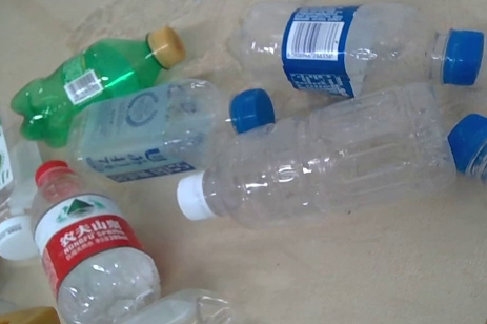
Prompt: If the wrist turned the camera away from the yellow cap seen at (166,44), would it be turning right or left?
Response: Right

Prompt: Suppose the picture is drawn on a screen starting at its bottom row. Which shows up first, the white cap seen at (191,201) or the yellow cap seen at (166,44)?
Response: The white cap

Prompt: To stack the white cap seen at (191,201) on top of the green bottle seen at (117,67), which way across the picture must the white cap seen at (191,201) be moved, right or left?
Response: Left

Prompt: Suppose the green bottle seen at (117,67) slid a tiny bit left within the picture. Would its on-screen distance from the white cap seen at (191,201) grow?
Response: Yes

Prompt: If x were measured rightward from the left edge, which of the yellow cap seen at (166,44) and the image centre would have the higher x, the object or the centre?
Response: The centre

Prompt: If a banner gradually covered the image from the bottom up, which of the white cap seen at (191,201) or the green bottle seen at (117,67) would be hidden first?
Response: The white cap

